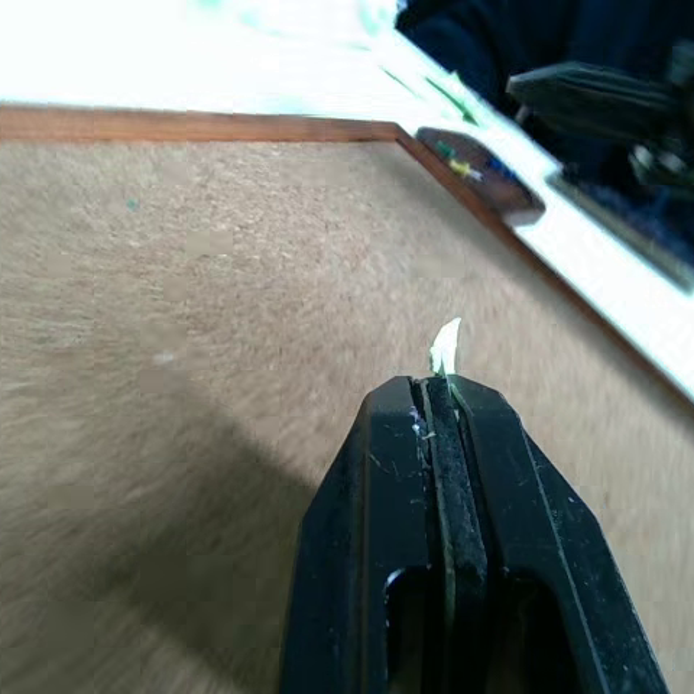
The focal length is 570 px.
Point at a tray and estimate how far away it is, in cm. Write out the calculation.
Pixel: (485, 159)
Edge pixels: (437, 129), (534, 222)
Size in pixels = sqrt((534 - 437)^2 + (222 - 129)^2) = 134 px
Real size: about 9.7 cm
Distance = focal length * real size / size in pixels = 570 * 9.7 / 134 = 41.3 cm
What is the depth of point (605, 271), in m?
0.43
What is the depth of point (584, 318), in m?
0.32
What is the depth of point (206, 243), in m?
0.19
